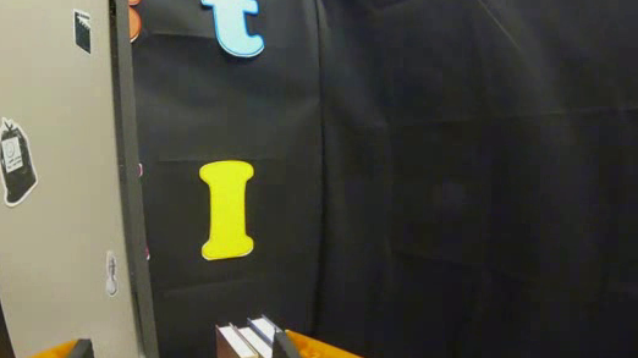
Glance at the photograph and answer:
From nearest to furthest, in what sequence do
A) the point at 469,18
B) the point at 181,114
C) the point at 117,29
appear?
the point at 117,29, the point at 469,18, the point at 181,114

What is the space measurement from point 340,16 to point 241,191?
422 mm

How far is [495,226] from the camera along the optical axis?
0.469 m

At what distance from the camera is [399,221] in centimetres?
62.0

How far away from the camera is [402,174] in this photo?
0.612m

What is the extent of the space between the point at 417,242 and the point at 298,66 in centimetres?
42.6

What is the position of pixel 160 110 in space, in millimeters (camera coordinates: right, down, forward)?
(-244, -124, 567)

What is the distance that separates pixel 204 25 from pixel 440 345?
27.66 inches

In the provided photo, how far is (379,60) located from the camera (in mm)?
635

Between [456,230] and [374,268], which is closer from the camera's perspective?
[456,230]

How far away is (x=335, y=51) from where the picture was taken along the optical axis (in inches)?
28.50

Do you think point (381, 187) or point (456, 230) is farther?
point (381, 187)

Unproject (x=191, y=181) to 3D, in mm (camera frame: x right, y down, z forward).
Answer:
(-205, 5, 606)

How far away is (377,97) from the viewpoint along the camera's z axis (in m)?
0.649

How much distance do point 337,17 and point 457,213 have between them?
1.519 feet

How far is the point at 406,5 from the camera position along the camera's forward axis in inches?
21.90

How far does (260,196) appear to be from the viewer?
0.689 metres

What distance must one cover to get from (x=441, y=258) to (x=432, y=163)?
0.152 meters

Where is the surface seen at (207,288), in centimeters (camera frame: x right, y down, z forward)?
(-18.3, 21.9, 63.4)

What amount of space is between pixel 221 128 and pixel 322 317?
0.469 m

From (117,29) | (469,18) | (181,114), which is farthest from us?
(181,114)

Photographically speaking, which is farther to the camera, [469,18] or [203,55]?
[203,55]

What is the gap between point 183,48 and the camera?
0.587m
